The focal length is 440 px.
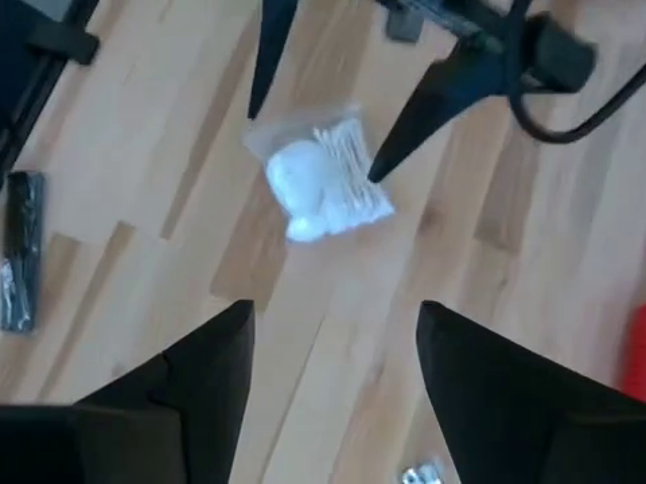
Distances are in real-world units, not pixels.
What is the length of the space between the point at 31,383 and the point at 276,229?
0.215 metres

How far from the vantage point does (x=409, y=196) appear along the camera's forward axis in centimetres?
35.5

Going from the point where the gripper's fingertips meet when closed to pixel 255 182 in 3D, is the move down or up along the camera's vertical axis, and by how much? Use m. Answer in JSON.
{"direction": "up", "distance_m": 0.067}

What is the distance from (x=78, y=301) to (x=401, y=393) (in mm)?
253

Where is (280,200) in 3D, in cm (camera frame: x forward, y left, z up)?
(32.4, 3.2, 3.0)

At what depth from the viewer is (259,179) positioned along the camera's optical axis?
347 millimetres

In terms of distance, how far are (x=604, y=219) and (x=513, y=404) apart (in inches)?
14.13

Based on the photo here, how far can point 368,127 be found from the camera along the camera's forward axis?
36.3cm

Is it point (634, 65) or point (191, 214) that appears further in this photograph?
point (634, 65)

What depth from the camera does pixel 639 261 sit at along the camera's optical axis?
0.361 metres

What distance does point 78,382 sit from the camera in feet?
1.017

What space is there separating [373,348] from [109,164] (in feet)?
0.831

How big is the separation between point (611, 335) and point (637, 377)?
1.31 inches

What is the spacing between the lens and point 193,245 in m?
0.334

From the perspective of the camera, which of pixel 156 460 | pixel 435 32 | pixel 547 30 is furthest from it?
pixel 435 32

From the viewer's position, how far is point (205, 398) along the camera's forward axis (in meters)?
0.067

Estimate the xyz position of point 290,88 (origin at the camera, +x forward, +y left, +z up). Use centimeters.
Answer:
(36.3, 2.8, 12.8)

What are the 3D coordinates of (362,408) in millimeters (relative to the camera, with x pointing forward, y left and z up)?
(324, -29, -123)

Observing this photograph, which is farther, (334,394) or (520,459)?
(334,394)

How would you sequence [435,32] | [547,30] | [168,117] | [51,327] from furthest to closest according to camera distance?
[435,32] > [168,117] > [51,327] > [547,30]

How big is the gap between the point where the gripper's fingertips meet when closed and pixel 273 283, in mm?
229

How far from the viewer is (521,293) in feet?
1.145

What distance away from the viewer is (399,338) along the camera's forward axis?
335 millimetres

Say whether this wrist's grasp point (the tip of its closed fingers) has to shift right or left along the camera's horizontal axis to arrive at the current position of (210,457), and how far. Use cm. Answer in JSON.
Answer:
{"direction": "left", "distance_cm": 2.2}

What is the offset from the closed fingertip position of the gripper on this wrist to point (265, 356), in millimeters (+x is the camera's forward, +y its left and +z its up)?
(215, 47, -67)

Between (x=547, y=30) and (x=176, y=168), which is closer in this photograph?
(x=547, y=30)

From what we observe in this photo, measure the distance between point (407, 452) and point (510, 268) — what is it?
0.161 metres
